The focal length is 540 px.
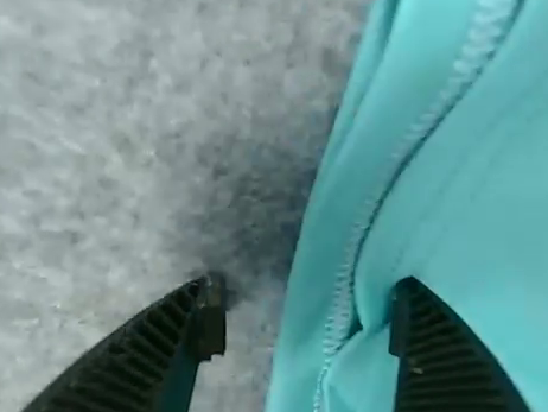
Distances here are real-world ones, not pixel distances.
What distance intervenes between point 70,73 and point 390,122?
56 millimetres

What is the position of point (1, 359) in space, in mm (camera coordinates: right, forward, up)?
(-63, 123, -35)

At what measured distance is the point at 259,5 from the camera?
8.8 cm

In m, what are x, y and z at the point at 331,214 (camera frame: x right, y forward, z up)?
(0.011, 0.106, -0.002)

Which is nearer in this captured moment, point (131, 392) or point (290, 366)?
point (131, 392)

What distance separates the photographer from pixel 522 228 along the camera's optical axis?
4.44 inches

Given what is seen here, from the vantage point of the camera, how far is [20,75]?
9.0cm

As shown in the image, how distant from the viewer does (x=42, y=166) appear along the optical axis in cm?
9.9

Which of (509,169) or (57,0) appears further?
(509,169)

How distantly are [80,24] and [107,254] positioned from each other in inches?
1.83

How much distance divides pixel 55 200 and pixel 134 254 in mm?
19

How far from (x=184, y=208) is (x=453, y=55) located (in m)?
0.056

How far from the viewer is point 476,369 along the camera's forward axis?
9.1 centimetres

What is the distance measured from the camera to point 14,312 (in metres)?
0.116

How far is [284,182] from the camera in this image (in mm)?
106

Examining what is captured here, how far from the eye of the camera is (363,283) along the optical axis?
0.114 m

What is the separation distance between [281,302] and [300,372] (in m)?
0.017

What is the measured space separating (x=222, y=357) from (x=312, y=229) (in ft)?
0.141

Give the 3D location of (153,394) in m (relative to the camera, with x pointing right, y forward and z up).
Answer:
(-0.020, 0.089, -0.031)

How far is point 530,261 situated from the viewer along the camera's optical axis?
0.117 meters
